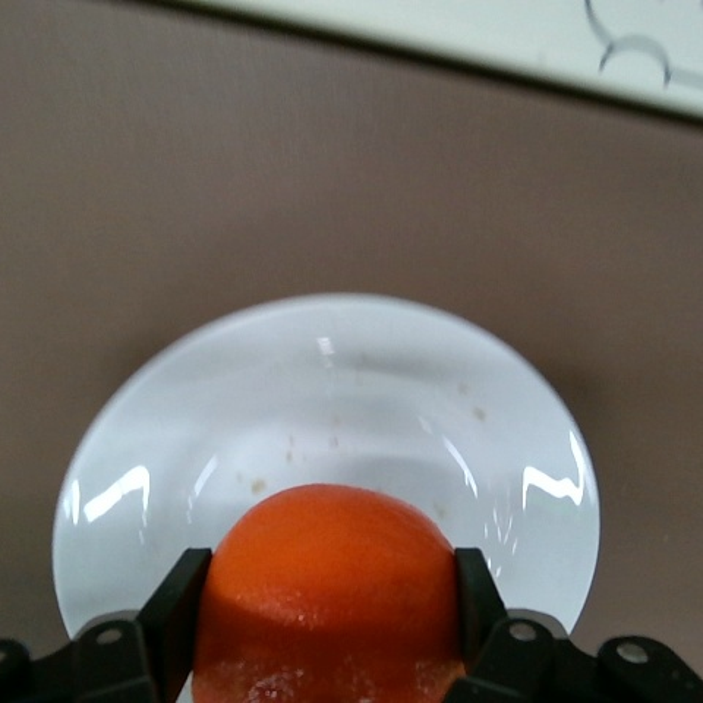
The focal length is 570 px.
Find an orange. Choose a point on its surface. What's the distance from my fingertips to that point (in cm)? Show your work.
Where the fingertips would meet: at (332, 572), depth: about 16.4 cm
Orange: at (328, 579), depth: about 12.7 cm
Ahead = object depth - fingertip depth = 12.7 - 16.4 = -3.7 cm
Right of the fingertips: about 0.2 cm
Down from the fingertips: about -1.2 cm
Total distance = sqrt(ahead^2 + right^2 + down^2) = sqrt((-3.7)^2 + 0.2^2 + (-1.2)^2) = 3.9 cm
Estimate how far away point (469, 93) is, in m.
0.228
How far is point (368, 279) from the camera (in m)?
0.242
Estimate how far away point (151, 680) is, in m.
0.092
